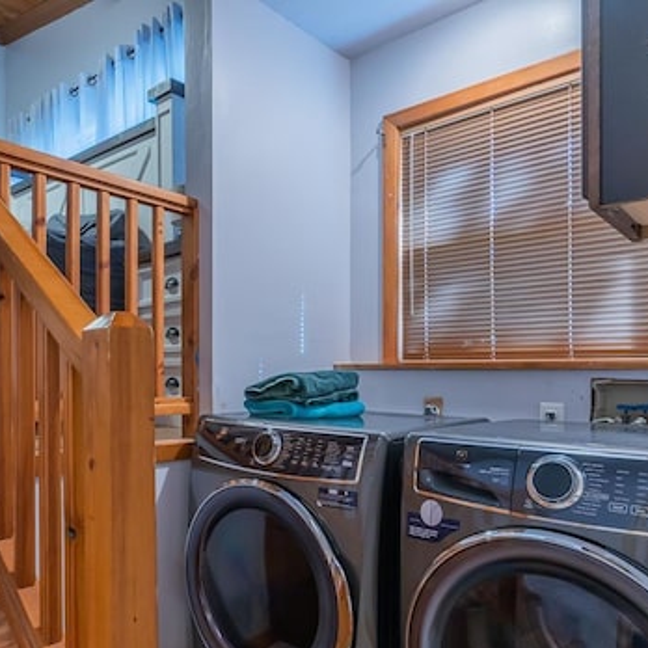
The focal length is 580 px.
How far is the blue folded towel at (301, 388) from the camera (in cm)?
186.2
